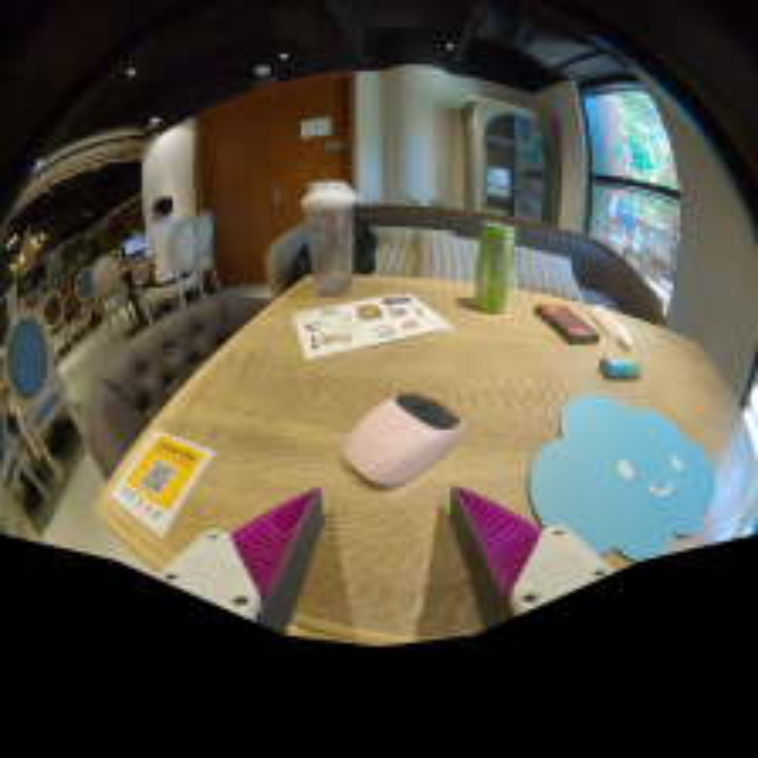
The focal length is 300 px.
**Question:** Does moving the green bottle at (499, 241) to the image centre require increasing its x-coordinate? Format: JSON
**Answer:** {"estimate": "no"}

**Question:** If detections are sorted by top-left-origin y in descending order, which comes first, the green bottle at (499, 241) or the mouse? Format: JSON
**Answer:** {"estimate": "the mouse"}

